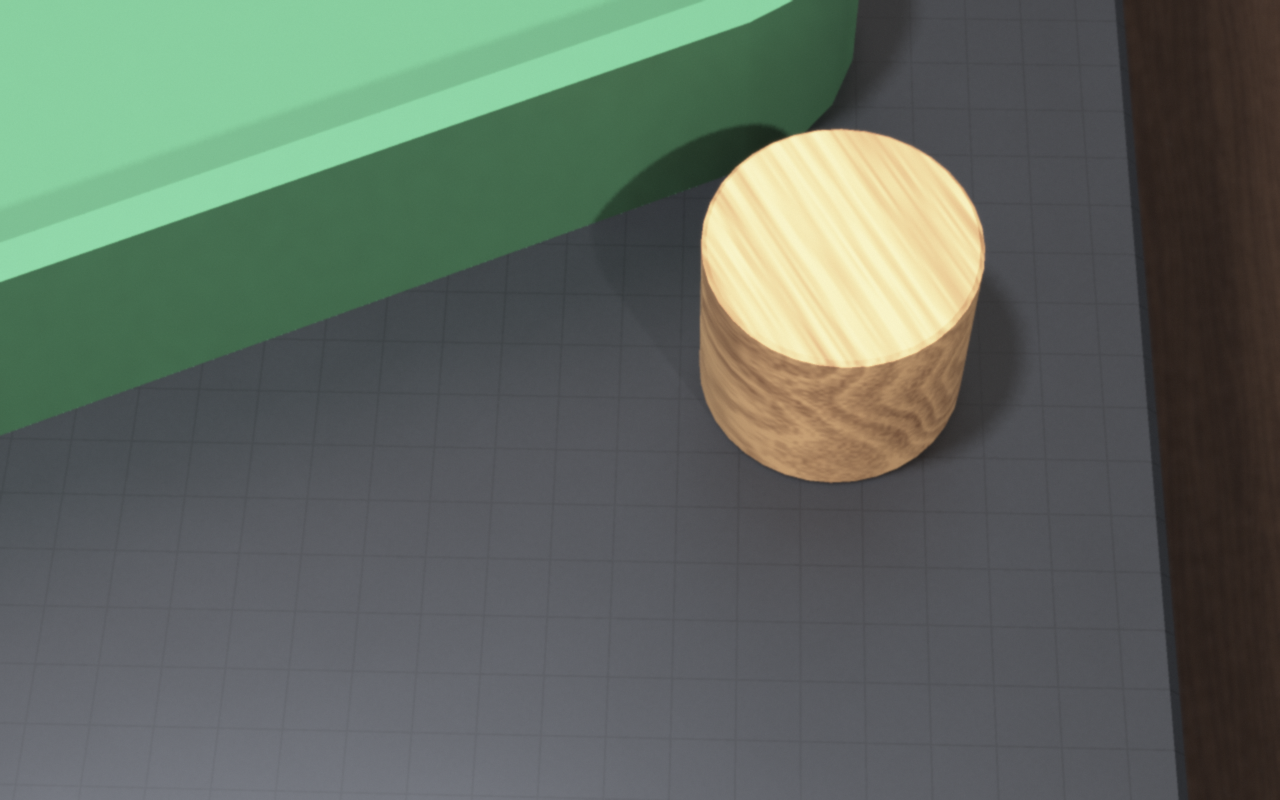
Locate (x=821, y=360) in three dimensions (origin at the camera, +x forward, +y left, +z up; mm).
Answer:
(391, -29, 6)

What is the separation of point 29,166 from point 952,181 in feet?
0.563

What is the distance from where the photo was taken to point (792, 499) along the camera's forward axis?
0.425 meters

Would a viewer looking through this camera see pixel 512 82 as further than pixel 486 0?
No

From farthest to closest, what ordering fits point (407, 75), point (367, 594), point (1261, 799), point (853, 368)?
point (1261, 799) > point (407, 75) > point (367, 594) > point (853, 368)

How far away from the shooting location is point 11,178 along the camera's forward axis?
17.94 inches

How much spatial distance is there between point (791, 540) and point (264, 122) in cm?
12.8

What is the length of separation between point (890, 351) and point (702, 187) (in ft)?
0.255

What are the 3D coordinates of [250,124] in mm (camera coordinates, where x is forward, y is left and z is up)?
(461, 73, 51)

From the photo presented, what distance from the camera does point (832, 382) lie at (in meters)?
0.395

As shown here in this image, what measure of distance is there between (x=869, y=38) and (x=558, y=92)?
8.3 centimetres

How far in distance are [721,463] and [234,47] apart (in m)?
0.127

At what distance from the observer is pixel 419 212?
42.7cm

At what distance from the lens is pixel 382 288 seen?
44.3 cm

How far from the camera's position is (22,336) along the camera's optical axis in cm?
41.1

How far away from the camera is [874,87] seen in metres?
0.467

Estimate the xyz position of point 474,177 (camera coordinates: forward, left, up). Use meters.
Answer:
(0.425, 0.028, 0.038)

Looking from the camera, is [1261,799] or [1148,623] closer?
[1148,623]

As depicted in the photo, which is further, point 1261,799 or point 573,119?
point 1261,799

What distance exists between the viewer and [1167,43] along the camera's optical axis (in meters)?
1.314

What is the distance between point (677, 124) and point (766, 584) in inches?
3.29

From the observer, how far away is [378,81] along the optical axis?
1.527 feet

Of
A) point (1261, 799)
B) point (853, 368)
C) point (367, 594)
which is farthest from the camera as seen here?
point (1261, 799)
